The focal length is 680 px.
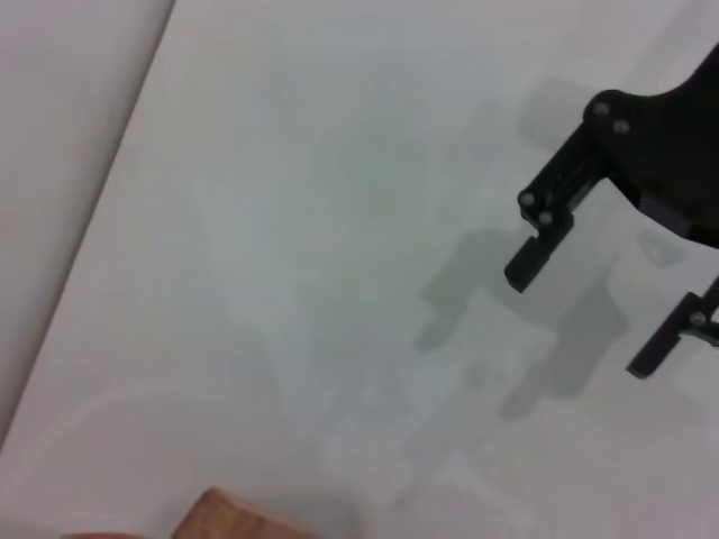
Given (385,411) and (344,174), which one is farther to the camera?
(344,174)

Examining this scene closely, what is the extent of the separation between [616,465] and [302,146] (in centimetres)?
24.3

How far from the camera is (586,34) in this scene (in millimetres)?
417

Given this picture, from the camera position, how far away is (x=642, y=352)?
22.9 cm

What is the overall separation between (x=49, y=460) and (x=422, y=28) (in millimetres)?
332

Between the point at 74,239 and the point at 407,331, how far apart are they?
0.206m

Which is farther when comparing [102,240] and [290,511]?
[102,240]

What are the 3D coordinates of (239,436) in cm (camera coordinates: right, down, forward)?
(-5.7, 8.3, 34.8)

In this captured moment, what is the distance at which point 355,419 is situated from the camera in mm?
343

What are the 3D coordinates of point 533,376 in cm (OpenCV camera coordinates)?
(9.0, 5.1, 34.0)

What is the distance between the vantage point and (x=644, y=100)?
238 mm

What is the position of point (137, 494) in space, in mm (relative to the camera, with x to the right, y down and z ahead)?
(-107, 111, 345)

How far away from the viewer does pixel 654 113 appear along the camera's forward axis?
23.5 cm

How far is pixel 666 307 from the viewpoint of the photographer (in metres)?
0.345

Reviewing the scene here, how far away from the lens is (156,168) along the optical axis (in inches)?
16.54

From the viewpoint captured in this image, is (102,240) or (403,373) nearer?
(403,373)

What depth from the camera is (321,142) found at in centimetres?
41.3

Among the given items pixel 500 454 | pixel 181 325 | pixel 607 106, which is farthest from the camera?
pixel 181 325

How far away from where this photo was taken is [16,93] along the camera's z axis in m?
0.364

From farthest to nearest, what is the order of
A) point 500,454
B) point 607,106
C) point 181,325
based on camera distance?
point 181,325 → point 500,454 → point 607,106

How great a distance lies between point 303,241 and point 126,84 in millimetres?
159

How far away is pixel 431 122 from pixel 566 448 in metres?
0.199

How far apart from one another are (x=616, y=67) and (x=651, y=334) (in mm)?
164
